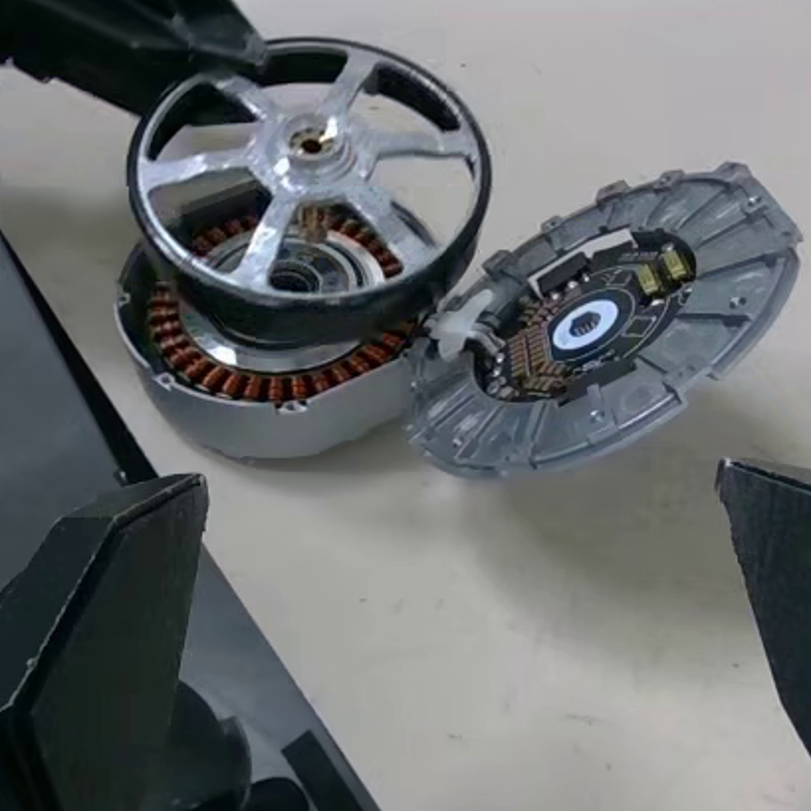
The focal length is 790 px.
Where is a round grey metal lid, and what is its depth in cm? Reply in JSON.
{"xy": [574, 349], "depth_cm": 16.8}
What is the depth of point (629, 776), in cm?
16.7
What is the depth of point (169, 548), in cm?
8.9
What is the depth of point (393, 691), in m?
0.178
